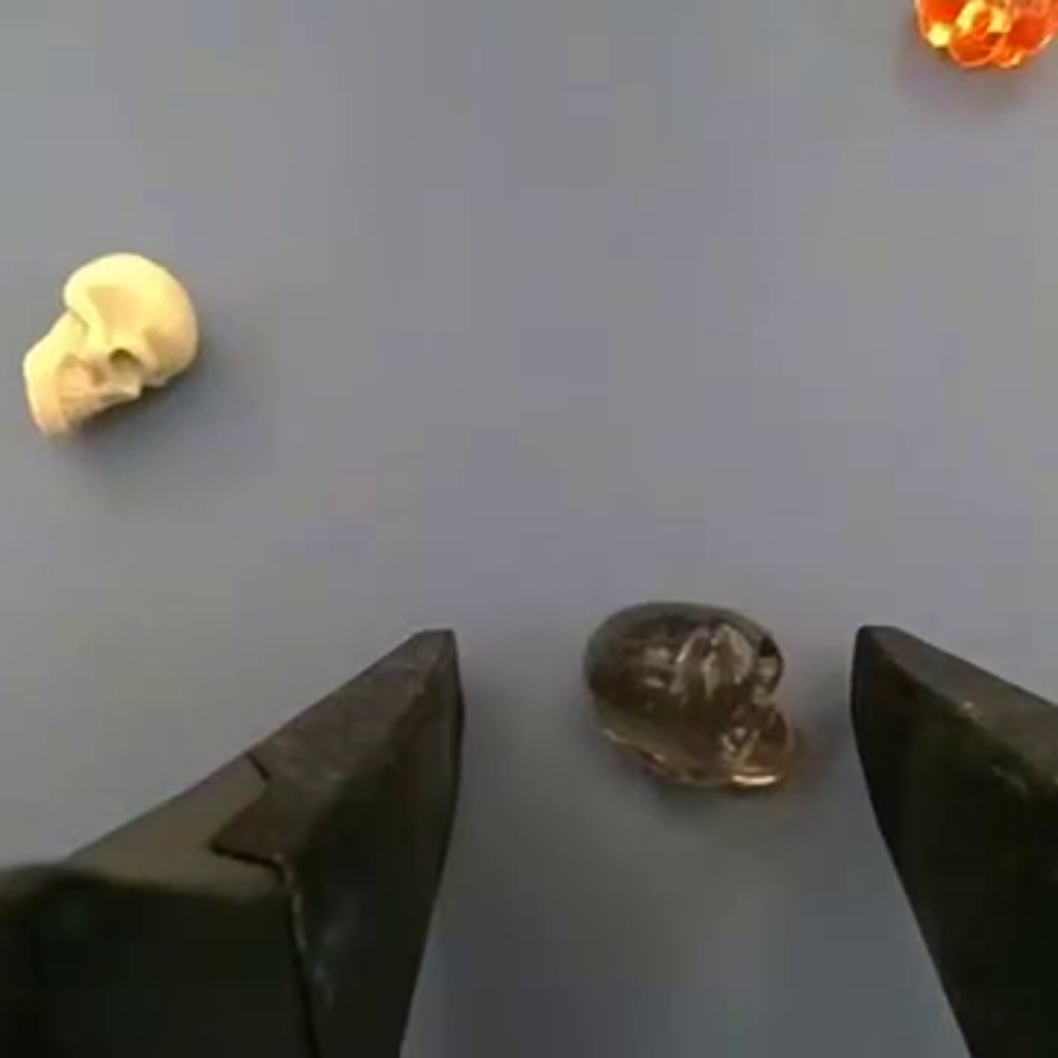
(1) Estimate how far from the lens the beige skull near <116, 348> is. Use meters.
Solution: 0.115 meters
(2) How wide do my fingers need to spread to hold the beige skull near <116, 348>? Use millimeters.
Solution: 22 millimeters
